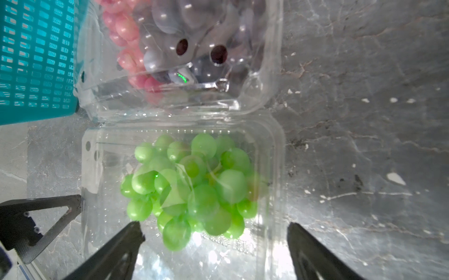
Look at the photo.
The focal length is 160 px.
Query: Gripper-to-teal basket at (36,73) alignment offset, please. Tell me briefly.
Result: Slide 25.1 centimetres to the left and 6.8 centimetres up.
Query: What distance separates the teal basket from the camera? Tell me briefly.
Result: The depth is 21.8 centimetres.
